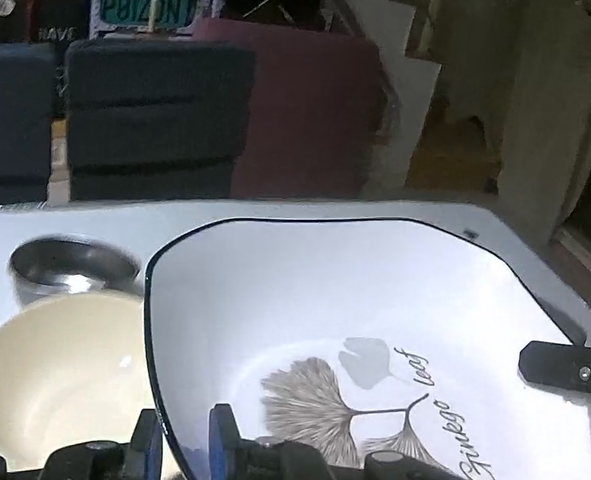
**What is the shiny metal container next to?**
It is next to the cream bowl, just behind it on the table.

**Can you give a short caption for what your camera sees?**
Dishes on a white table

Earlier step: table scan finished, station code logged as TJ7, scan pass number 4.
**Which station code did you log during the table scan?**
The station code I logged was TJ7.

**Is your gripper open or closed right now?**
Open.

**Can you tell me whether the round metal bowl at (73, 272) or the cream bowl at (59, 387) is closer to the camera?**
the cream bowl

